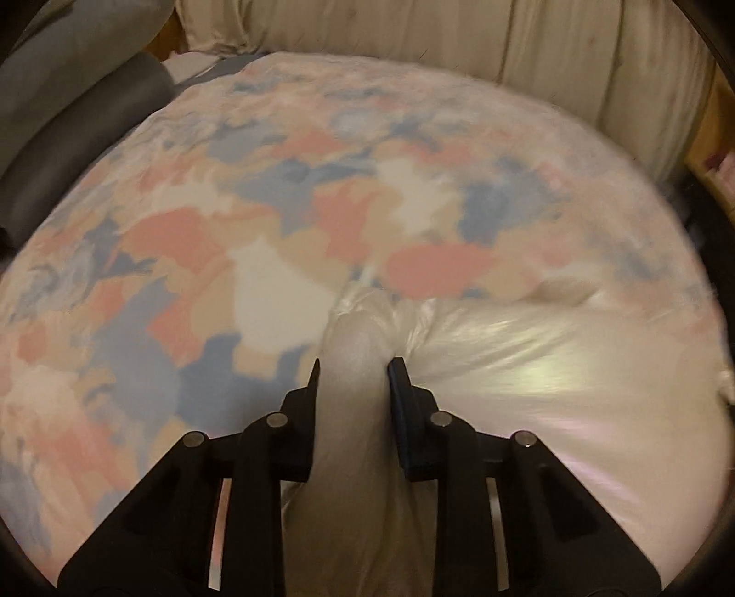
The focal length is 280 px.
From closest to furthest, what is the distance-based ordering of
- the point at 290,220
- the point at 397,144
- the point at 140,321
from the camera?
the point at 140,321 < the point at 290,220 < the point at 397,144

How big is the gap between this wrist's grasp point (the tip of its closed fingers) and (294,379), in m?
0.085

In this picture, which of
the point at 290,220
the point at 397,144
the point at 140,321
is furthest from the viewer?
the point at 397,144

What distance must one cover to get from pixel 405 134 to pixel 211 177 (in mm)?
319

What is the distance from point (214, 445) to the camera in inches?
2.51

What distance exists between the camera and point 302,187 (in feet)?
1.053

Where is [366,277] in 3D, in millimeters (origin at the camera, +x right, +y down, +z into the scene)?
(3, -12, 252)

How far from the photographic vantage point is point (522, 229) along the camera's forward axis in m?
0.316

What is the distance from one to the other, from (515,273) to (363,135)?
31.8 centimetres

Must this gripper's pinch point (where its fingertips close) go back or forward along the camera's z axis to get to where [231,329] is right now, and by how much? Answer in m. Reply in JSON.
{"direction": "forward", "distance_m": 0.080}

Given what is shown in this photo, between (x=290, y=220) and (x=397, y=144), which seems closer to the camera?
(x=290, y=220)

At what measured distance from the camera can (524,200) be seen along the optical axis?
0.355 meters

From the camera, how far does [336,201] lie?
30.9 centimetres

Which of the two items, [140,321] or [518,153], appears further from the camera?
[518,153]

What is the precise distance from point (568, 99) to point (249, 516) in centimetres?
151.4

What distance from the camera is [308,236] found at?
0.900 feet

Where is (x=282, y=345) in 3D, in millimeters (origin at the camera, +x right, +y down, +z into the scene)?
(-61, 42, 208)

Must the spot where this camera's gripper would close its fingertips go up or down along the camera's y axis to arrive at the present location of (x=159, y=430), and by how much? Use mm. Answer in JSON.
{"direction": "down", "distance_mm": 71}

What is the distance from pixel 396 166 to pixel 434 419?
0.356m

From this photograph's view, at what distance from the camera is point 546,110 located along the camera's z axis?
811 mm

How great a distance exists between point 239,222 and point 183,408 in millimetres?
198

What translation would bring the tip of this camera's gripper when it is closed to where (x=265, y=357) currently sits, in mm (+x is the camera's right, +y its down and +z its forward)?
(-73, 16, 70)

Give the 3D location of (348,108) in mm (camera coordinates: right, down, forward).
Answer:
(-28, -367, 487)

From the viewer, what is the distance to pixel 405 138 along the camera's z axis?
0.419 m

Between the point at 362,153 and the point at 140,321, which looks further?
the point at 362,153

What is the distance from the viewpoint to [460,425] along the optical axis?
0.070 meters

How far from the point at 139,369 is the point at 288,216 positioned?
0.705 feet
